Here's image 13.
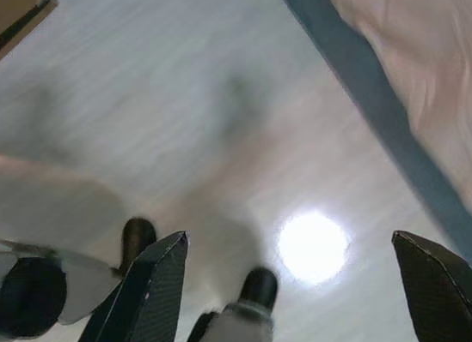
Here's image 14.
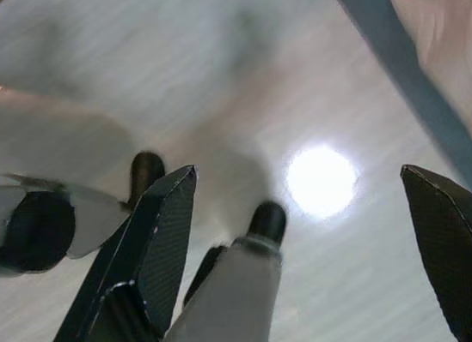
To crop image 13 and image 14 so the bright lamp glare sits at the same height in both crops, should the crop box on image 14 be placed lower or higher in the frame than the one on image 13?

Higher.

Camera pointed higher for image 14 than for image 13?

No.

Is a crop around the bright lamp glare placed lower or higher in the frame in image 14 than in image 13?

Higher.

